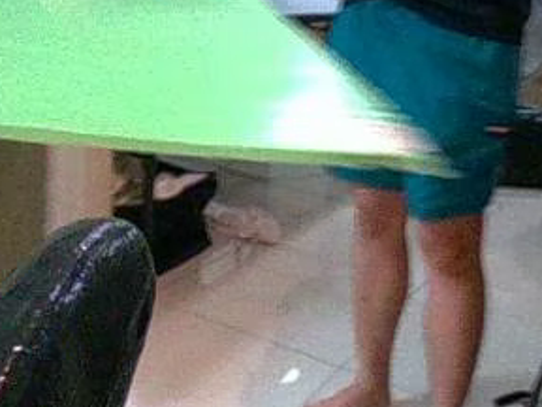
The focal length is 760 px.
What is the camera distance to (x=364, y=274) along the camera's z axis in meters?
1.337

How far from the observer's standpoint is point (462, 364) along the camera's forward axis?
1.183 metres

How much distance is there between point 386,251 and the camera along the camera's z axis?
1306 mm

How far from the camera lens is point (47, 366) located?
0.070 m

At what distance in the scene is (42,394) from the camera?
0.221 ft

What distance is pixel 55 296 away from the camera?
0.078 metres

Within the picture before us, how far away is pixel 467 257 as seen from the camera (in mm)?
1133

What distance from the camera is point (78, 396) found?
2.90 inches

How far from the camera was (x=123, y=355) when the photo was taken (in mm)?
91
